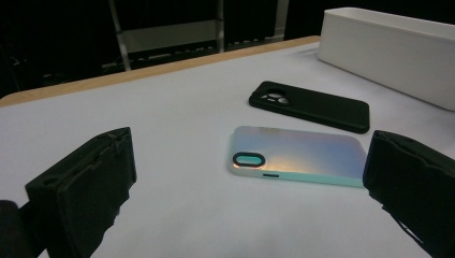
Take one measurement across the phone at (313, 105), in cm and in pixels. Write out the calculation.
Physical size ≈ 16.0 cm
Edge pixels: (254, 90), (368, 119)
Size in the image = √((368 - 254)² + (119 - 90)²) = 118 px
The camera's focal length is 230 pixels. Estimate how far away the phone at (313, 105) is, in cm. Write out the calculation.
Depth = focal length × physical size / size in the image = 230 × 16.0 / 118 = 31.2 cm
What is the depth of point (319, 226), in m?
0.193
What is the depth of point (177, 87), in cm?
39.1
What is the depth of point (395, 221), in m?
0.197
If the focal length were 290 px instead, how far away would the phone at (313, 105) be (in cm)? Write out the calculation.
Depth = focal length × physical size / size in the image = 290 × 16.0 / 118 = 39.3 cm
